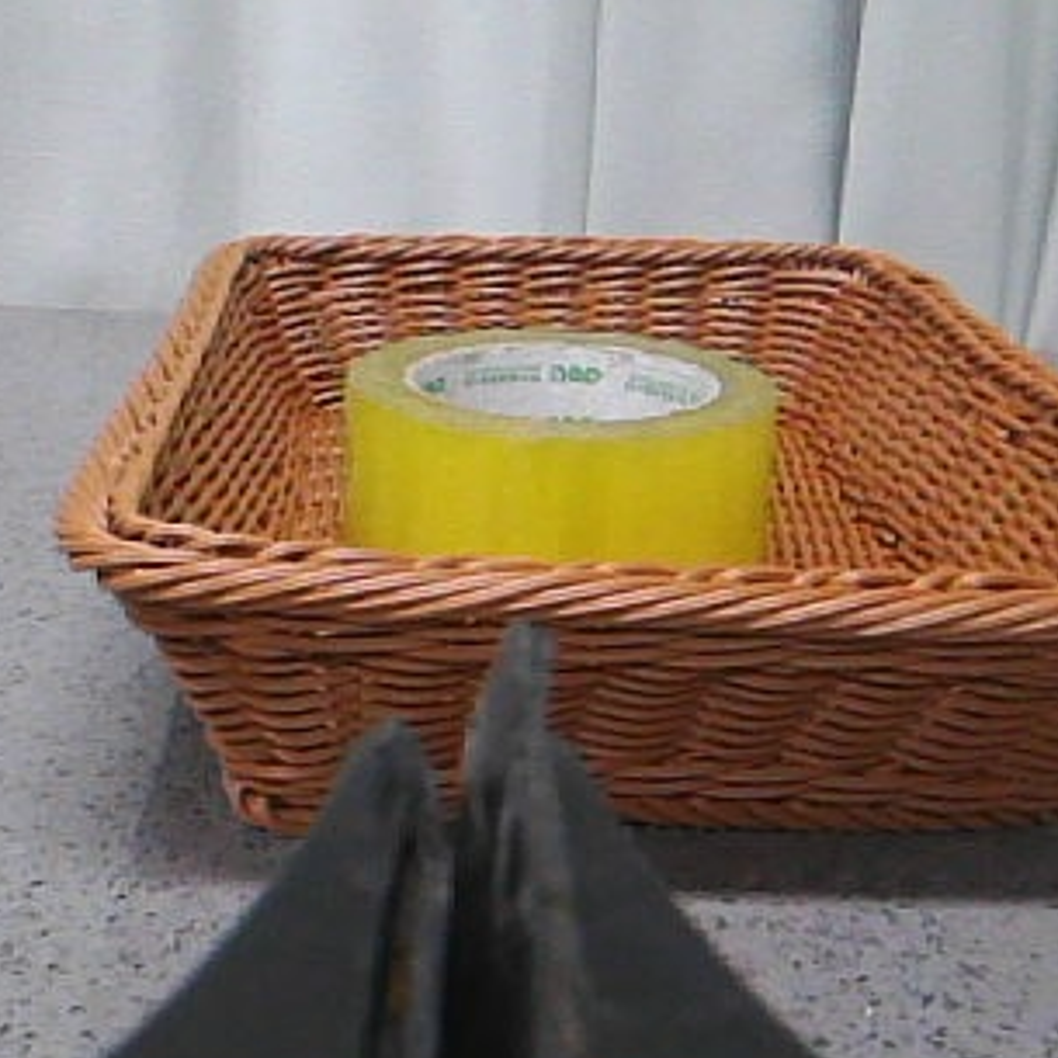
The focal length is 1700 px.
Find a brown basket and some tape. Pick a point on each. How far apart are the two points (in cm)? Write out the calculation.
Brown basket: pixel (1011, 584), depth: about 30.3 cm
Tape: pixel (494, 442), depth: about 38.8 cm
Difference across the image: about 9.5 cm
Depth difference = 38.8 - 30.3 = 8.5 cm
Distance = sqrt(difference across the image^2 + depth difference^2) = sqrt(9.5^2 + 8.5^2) = 12.7 cm
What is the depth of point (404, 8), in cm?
74.3
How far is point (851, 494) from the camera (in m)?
0.522
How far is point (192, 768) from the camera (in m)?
0.363
